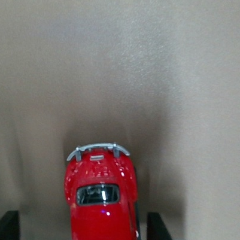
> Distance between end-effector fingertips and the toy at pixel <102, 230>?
1.8 in.
